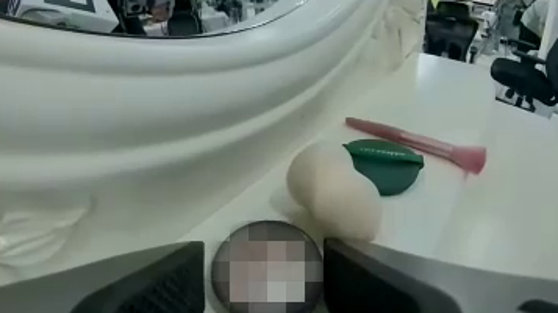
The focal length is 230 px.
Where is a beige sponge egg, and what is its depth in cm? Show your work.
Location: (333, 187)
Edge pixels: (310, 217), (361, 175)
Apparent size = √((361 - 310)² + (217 - 175)²) = 66 px
Physical size ≈ 3.2 cm
Depth = focal length · physical size / apparent size = 230 · 3.2 / 66 = 11.2 cm
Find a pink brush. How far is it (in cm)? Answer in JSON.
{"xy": [413, 141], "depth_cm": 16.4}
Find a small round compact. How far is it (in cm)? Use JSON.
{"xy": [266, 276], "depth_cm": 8.3}
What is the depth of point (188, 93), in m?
0.08
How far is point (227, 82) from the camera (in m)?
0.09
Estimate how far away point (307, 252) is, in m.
0.09
